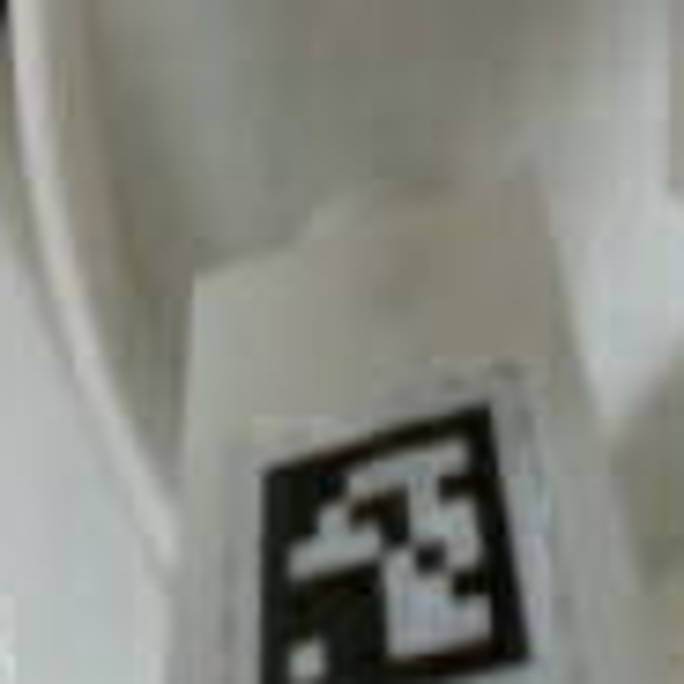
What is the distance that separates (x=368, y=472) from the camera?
0.325ft

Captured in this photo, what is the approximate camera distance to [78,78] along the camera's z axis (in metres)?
0.132

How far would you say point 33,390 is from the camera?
124 mm

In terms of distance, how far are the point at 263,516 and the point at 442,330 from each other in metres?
0.020

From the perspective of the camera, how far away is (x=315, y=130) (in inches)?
5.53

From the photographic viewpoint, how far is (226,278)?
0.121m

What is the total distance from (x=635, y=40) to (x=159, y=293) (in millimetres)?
58

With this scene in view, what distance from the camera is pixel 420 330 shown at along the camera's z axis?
108 millimetres

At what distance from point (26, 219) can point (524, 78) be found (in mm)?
58

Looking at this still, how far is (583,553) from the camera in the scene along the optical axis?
0.292ft

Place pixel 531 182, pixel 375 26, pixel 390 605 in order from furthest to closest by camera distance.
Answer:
pixel 375 26
pixel 531 182
pixel 390 605

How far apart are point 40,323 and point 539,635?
0.200ft

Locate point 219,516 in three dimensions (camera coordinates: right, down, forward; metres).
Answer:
(-0.010, 0.008, 0.100)

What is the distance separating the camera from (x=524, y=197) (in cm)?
11.7

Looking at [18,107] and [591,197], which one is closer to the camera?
[18,107]

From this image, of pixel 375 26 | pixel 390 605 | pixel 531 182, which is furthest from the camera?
pixel 375 26

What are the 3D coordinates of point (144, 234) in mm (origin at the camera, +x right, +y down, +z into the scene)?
(-24, -7, 141)

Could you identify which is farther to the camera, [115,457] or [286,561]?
[115,457]

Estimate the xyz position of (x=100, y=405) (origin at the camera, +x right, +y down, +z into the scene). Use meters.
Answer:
(-0.026, 0.004, 0.123)

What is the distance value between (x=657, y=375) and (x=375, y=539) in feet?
0.197

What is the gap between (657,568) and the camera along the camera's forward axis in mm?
139

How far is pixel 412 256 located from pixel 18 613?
50 millimetres
